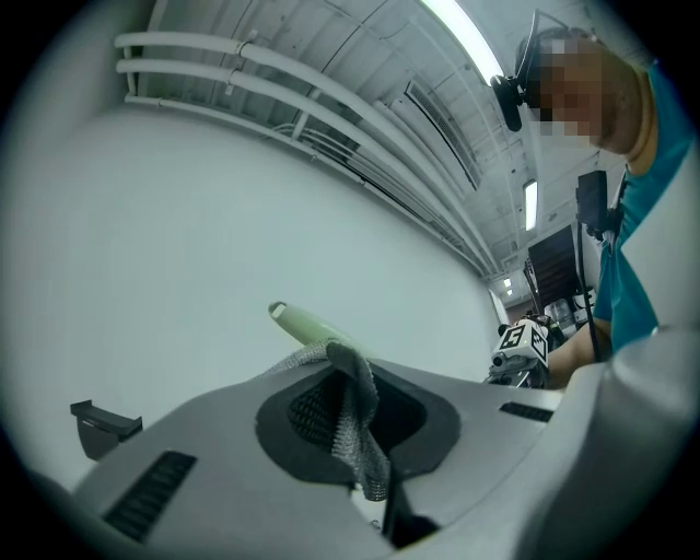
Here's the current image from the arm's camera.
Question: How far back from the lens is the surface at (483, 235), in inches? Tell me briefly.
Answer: Estimated at 97.5 inches.

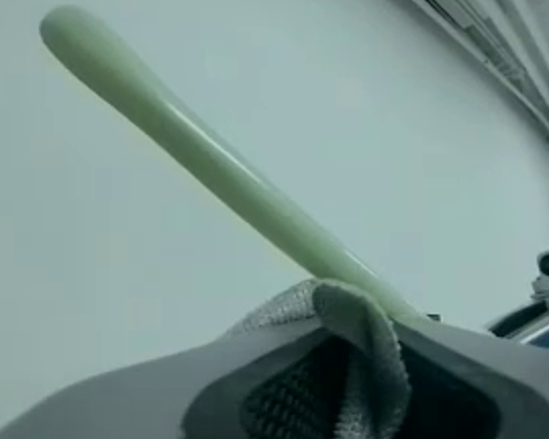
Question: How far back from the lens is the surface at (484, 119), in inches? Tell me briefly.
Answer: Estimated at 60.1 inches.

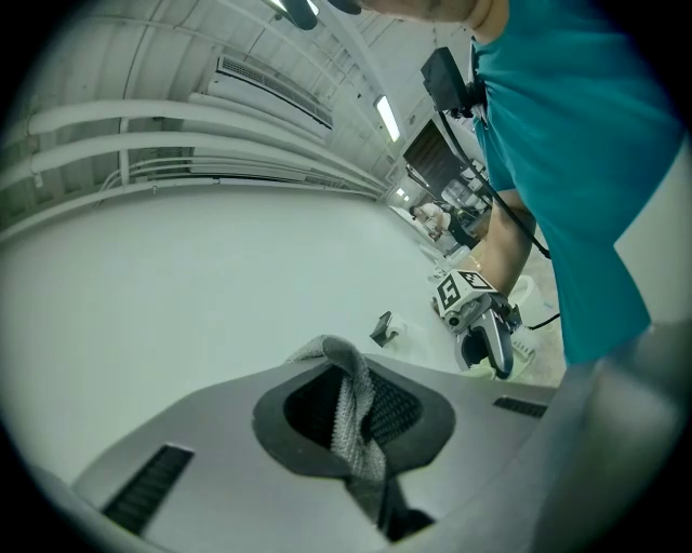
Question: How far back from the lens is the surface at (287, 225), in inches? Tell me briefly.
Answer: Estimated at 44.3 inches.

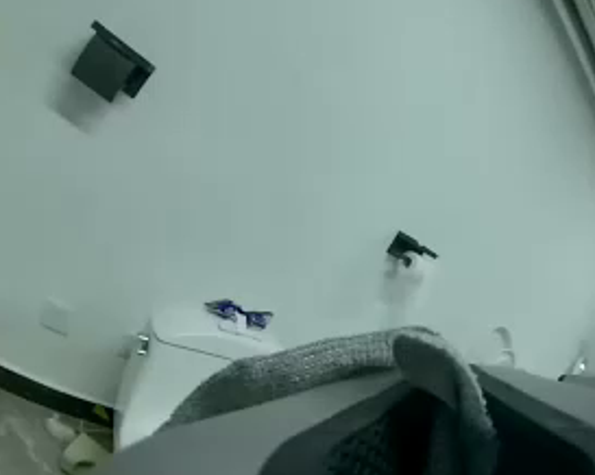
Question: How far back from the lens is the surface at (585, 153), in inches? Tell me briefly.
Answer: Estimated at 58.5 inches.

